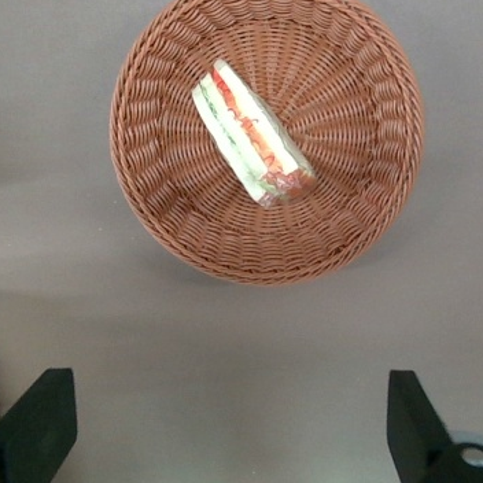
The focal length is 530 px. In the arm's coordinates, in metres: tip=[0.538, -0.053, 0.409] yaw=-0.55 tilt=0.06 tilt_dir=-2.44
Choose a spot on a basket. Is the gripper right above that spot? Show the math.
Basket: at (303, 43)
Going straight down, the gripper lands at: (265, 195)
Offset right in the picture ≈ 0.036 m
Offset up in the picture ≈ 0.127 m
Picture right, in the arm's axes = (cos(yaw), sin(yaw)) = (cos(-0.55), sin(-0.55)) = (0.853, -0.523)
Picture up, in the arm's axes = (-sin(yaw), cos(yaw)) = (0.523, 0.853)
Move = offset right × picture right + offset up × picture up = 0.036 × (0.853, -0.523) + 0.127 × (0.523, 0.853) = (0.097, 0.090) m
Goal = tip + move = (0.538, -0.053) + (0.097, 0.090) = (0.635, 0.037) m
Length of the move = √(0.097² + 0.090²) = 0.132 m
Lined up (within 0.02 m)? 0.132 ≥ 0.02, so no
